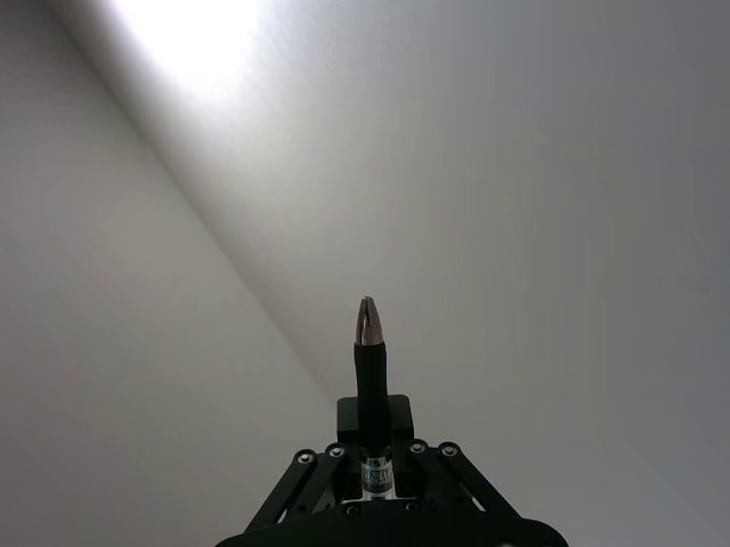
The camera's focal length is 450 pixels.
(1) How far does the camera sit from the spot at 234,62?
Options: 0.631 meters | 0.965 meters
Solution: 0.631 meters
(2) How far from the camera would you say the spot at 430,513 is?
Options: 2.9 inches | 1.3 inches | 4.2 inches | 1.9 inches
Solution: 4.2 inches
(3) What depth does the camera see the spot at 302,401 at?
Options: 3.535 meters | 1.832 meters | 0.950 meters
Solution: 0.950 meters
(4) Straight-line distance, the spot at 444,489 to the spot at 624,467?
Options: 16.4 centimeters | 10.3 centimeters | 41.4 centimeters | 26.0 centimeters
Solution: 41.4 centimeters
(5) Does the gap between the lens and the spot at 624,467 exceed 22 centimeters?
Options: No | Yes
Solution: Yes
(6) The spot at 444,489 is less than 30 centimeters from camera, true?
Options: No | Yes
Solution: Yes
